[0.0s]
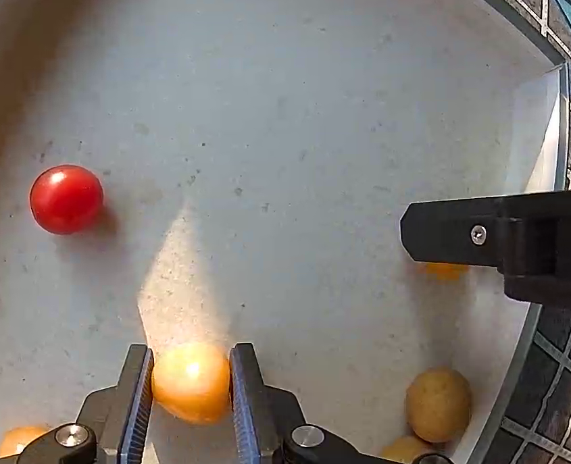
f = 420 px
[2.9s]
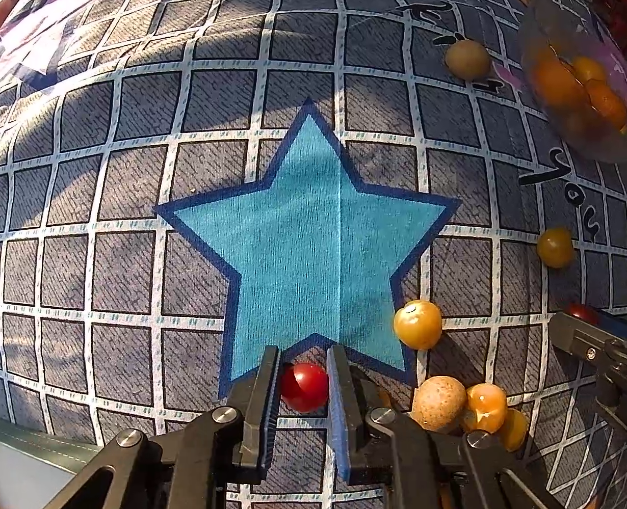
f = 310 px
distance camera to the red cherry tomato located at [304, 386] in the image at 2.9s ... 10.5 cm
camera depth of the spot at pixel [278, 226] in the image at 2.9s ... 13.3 cm
